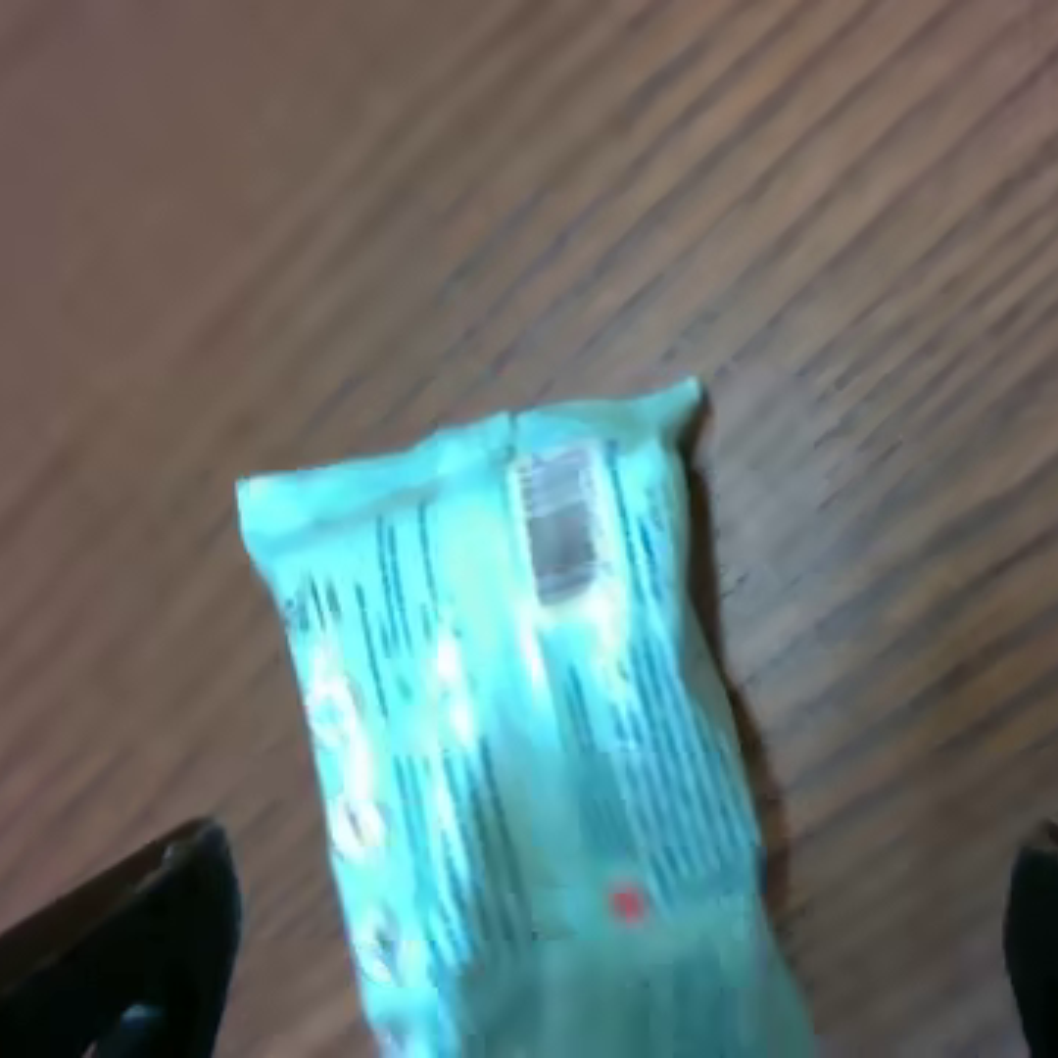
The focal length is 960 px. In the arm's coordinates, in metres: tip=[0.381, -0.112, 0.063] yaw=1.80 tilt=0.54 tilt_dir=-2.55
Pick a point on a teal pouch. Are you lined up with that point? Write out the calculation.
Teal pouch: pixel (524, 747)
Spot straight below the gripper: (691, 773)
Offset right in the image ≈ -0.026 m
Offset up in the image ≈ 0.004 m
Image right, in the arm's axes = (cos(yaw), sin(yaw)) = (cos(1.80), sin(1.80)) = (-0.227, 0.974)
Image up, in the arm's axes = (-sin(yaw), cos(yaw)) = (-0.974, -0.227)
Move = offset right × image right + offset up × image up = -0.026 × (-0.227, 0.974) + 0.004 × (-0.974, -0.227) = (0.002, -0.026) m
Target = tip + move = (0.381, -0.112) + (0.002, -0.026) = (0.383, -0.138) m
Distance to move = √(0.002² + (-0.026)²) = 0.026 m
Lined up (within 0.02 m)? 0.026 ≥ 0.02, so no
